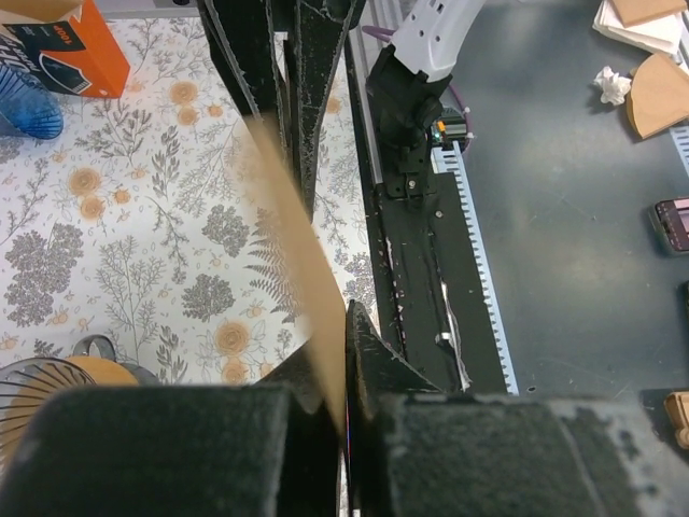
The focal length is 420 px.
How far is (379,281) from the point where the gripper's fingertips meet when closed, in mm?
392

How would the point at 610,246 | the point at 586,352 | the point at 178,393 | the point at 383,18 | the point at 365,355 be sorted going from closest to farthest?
the point at 178,393 → the point at 365,355 → the point at 586,352 → the point at 610,246 → the point at 383,18

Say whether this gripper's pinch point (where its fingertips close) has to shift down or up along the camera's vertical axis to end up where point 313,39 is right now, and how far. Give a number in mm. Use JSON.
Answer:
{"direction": "up", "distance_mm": 85}

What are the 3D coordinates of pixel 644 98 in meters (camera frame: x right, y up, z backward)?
(0.445, 0.245, -0.633)

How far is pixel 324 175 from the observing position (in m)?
0.576

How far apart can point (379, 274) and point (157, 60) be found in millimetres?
451

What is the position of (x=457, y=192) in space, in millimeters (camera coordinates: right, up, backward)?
(145, 92, -579)

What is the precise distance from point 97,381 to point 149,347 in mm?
126

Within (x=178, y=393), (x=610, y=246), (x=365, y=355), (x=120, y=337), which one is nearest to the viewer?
(x=178, y=393)

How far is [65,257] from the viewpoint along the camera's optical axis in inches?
20.30

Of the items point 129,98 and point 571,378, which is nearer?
point 571,378

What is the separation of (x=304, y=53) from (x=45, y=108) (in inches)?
24.16

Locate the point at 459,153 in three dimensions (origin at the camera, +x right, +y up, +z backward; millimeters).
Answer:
(154, 151, -601)

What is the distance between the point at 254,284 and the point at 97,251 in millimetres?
201

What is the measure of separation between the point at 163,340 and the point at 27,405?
0.154 meters

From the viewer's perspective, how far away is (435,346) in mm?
514

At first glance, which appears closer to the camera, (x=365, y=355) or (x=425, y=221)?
(x=365, y=355)

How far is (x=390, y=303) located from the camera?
20.92 inches

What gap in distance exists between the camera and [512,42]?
67.0 centimetres

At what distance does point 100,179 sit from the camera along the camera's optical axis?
551 mm

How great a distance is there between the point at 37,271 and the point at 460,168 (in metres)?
0.561

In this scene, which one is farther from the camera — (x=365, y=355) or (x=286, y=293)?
(x=286, y=293)

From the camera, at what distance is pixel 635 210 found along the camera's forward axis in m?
0.593

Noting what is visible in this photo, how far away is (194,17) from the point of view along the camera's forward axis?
2.105ft

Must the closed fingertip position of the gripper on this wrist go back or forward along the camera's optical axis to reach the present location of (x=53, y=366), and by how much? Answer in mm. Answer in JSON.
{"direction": "forward", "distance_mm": 183}

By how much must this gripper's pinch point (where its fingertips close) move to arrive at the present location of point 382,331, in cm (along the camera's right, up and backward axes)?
(4.1, -6.9, -37.3)

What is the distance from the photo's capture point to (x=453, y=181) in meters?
0.583
